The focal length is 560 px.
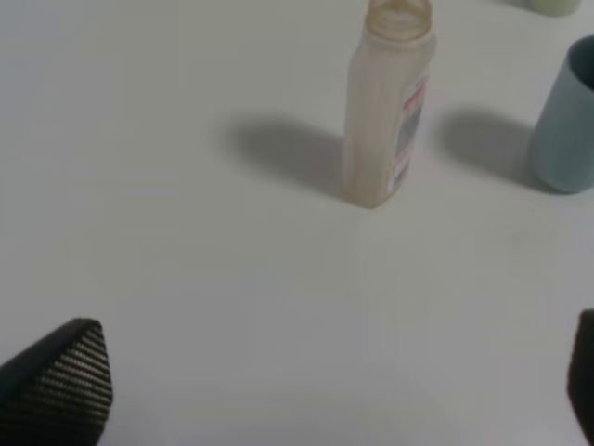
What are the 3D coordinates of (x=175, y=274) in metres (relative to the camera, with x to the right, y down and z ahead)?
(-0.076, 0.035, 0.360)

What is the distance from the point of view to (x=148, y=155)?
42.6 cm

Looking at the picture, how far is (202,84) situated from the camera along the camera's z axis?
478 mm

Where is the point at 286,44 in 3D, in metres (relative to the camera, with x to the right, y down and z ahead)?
(-0.009, -0.158, 0.511)

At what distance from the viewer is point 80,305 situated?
0.35 metres

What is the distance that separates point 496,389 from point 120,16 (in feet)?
1.51

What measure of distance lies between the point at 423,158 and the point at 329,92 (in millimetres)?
102

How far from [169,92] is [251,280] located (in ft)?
0.66

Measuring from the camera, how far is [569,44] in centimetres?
50.7

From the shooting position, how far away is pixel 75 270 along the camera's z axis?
362mm

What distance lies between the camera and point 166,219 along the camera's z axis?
388 millimetres

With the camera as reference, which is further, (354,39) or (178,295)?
(354,39)

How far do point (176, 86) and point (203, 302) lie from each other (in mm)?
212

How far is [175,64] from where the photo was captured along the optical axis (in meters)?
0.49

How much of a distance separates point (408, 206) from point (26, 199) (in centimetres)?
26.9

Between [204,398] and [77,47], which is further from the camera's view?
[77,47]

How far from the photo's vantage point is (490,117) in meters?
0.45

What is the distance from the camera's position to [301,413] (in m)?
0.30

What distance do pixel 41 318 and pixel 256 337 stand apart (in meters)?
0.13

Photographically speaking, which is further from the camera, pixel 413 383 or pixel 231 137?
pixel 231 137

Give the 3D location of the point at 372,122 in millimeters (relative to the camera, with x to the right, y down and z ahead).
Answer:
(45, -57, 333)
